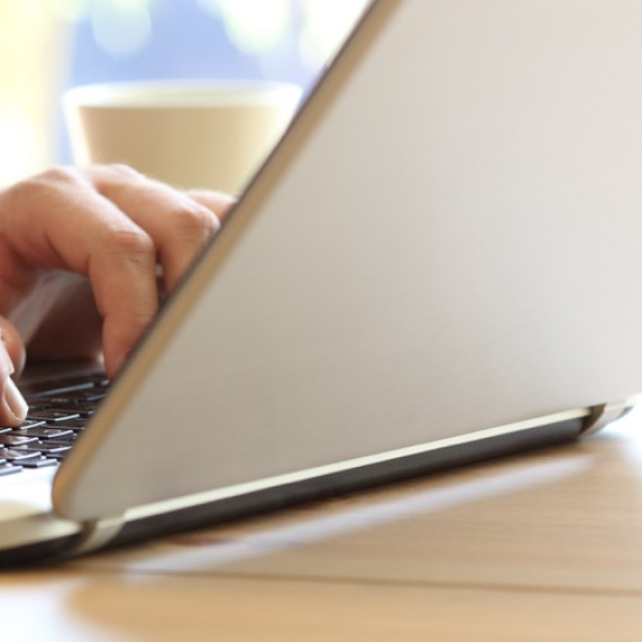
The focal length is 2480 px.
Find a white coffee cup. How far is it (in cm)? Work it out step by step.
Location: (180, 127)
Edge pixels: (67, 127), (284, 127)
Span in the image = 284 - 67 = 217 px
Physical span ≈ 9.7 cm
Distance from the camera = focal length × physical span / span in the image = 2480 × 9.7 / 217 = 110.9 cm
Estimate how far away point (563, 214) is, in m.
0.693
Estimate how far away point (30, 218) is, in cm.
94.3
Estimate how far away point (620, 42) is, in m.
0.661
